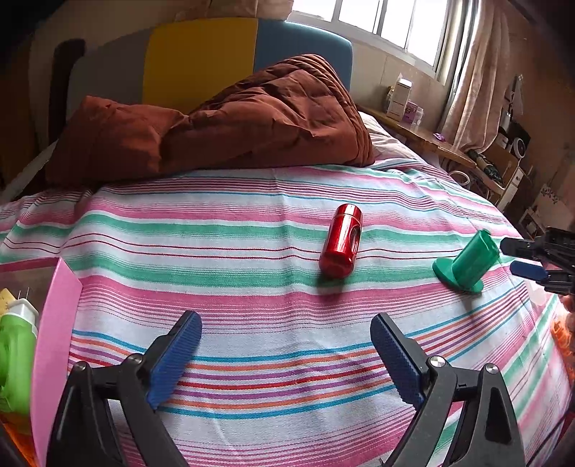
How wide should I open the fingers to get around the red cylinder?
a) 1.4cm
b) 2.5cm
b) 2.5cm
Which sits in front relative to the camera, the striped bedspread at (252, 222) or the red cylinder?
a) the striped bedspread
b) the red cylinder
b) the red cylinder
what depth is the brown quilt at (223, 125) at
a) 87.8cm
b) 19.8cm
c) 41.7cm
b) 19.8cm
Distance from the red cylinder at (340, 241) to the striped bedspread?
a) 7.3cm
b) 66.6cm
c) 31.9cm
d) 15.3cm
a) 7.3cm
